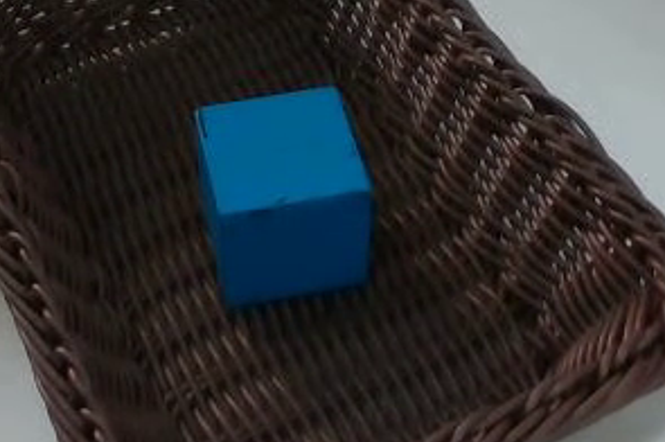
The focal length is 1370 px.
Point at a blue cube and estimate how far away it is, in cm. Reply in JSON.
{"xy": [285, 181], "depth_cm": 44.4}
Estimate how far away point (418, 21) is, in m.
0.51
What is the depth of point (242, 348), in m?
0.46
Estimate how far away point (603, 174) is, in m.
0.44
